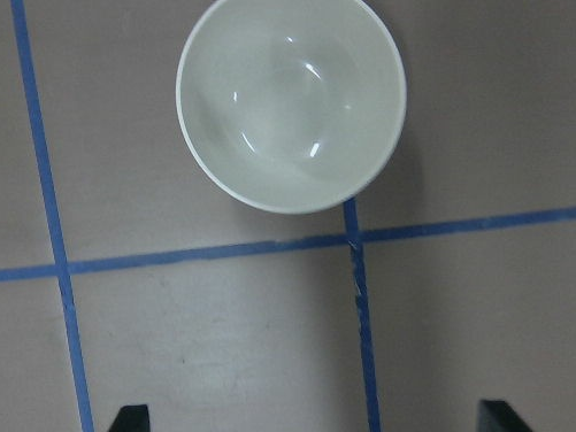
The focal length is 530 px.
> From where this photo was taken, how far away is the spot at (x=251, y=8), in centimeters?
37.5
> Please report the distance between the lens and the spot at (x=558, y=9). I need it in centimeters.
41.2
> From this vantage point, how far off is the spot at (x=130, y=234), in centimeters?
42.9
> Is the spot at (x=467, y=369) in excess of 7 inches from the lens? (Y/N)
Y.
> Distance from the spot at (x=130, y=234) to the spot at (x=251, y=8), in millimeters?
198
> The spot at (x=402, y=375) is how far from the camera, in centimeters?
44.5
